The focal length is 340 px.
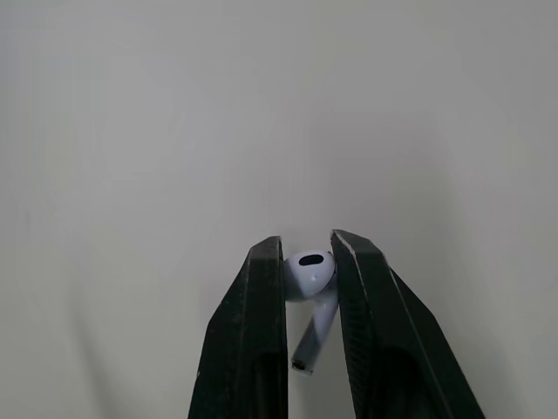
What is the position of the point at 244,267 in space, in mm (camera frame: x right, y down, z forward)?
(-8, 13, 78)

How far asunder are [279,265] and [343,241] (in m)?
0.021

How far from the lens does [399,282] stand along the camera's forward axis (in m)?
0.074

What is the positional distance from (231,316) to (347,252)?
0.032 meters

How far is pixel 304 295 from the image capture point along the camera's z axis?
87mm

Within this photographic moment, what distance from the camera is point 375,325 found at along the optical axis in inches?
2.47

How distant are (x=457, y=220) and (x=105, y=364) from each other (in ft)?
0.533

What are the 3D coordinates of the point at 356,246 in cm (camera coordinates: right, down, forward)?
(1.8, 0.9, 8.3)

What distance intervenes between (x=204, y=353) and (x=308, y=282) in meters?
0.033

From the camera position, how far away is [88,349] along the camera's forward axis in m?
0.147

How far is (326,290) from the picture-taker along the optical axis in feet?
0.287

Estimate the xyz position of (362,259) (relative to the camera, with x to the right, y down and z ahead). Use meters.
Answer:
(0.018, 0.011, 0.076)

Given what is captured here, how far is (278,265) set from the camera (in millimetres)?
77

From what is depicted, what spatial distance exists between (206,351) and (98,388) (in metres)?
0.116

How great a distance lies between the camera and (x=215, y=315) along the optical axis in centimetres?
6.9

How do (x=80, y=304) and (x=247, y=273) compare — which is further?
(x=80, y=304)

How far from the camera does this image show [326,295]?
88 millimetres

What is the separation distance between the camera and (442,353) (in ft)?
0.199
